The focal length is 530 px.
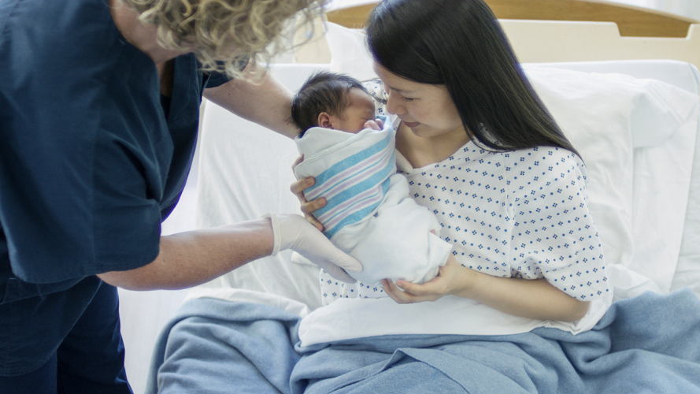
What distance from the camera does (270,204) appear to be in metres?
1.75

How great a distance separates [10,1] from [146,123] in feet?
0.83

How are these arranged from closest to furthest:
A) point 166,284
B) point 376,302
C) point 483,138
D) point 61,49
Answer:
1. point 61,49
2. point 166,284
3. point 483,138
4. point 376,302

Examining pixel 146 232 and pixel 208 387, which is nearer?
pixel 146 232

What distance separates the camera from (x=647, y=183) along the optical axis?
1625 mm

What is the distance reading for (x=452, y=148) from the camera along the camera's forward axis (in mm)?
1190

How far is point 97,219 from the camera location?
76 cm

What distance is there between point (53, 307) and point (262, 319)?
53cm

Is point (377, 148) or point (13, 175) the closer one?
point (13, 175)

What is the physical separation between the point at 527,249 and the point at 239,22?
2.51ft

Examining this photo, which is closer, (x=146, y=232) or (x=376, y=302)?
(x=146, y=232)

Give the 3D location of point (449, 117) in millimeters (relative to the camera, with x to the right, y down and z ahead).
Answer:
(202, -163, 1071)

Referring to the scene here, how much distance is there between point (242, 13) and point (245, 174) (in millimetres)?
1110

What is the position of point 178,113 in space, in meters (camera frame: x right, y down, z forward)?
(-0.32, -0.15, 0.97)

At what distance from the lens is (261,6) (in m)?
0.68

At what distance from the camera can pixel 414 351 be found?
1.09m

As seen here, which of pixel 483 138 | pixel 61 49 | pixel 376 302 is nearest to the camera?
pixel 61 49

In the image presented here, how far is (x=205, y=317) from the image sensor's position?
1415mm

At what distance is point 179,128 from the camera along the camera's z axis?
99cm

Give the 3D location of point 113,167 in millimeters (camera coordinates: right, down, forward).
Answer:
(-341, -43, 759)

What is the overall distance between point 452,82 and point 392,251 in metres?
0.35

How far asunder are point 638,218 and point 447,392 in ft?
3.14

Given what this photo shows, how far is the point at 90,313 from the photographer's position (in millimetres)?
1226
